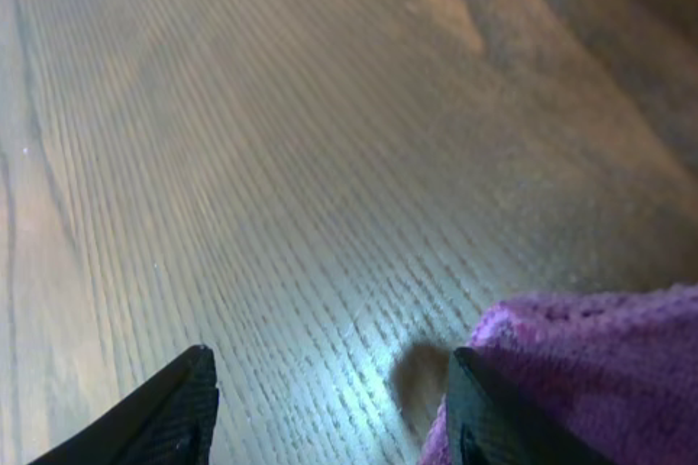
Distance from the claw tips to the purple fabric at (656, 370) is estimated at 60mm.
